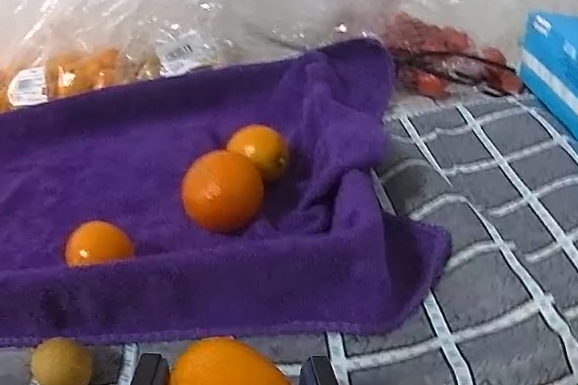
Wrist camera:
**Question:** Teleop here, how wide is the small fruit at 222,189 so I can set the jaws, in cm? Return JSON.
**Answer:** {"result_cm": 4.0}

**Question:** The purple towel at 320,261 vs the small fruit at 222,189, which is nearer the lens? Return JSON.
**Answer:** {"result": "purple towel"}

